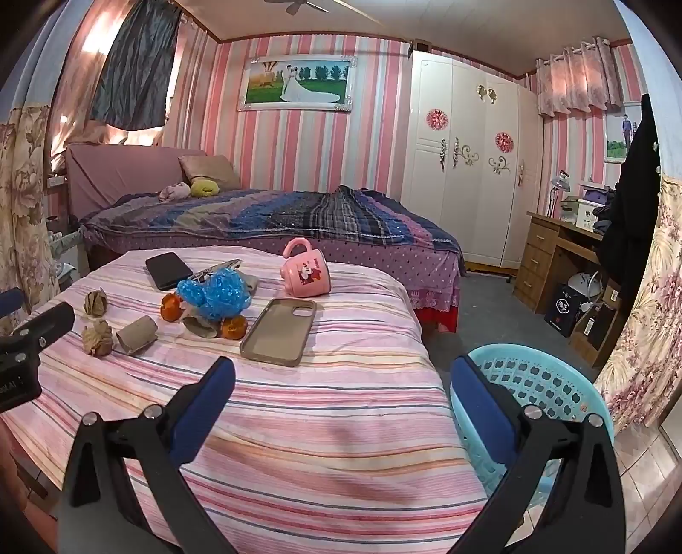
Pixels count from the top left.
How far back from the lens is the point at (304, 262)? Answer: Around 42.6 centimetres
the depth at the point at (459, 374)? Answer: Around 9.6 centimetres
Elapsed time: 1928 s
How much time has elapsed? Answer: The elapsed time is 1928 seconds.
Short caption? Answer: Robot grippers facing a cluttered cloth in a bedroom
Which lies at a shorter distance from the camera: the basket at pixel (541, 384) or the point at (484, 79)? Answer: The basket at pixel (541, 384)
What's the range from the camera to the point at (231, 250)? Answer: Around 56.7 centimetres
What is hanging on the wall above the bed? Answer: It's a framed picture of someone in a white wedding dress on a green lawn.
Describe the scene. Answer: A bedroom with striped walls is seen past dark robot grippers with blue pads. In front is a surface covered with a striped cloth and scattered with small items, and behind it are a bed, a tall white wardrobe and a wooden desk. Floral curtains hang at both sides.
